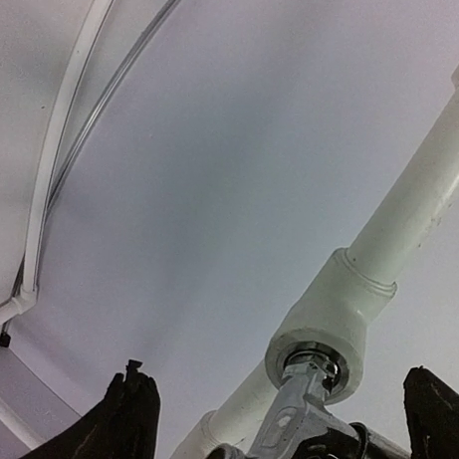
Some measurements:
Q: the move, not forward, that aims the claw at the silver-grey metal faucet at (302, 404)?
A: right 0.4 centimetres, down 0.2 centimetres
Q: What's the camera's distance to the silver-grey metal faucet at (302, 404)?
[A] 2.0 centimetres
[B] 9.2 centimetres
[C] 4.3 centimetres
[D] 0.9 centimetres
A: B
